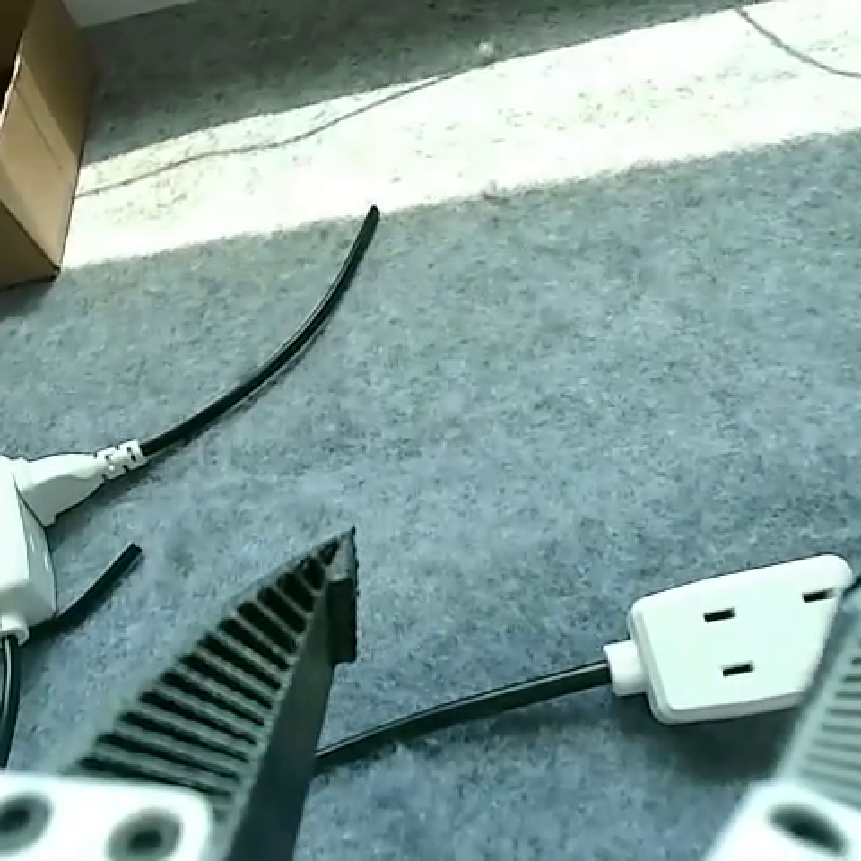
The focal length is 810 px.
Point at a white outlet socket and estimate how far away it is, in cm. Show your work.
Pixel: (734, 635)
Edge pixels: (720, 577), (749, 714)
Size in the image = √((749 - 720)² + (714 - 577)²) = 140 px
True size ≈ 3.0 cm
Depth = focal length · true size / size in the image = 810 · 3.0 / 140 = 17.4 cm
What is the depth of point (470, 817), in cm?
19.0
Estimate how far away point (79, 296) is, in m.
0.32
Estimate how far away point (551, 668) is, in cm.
20.3
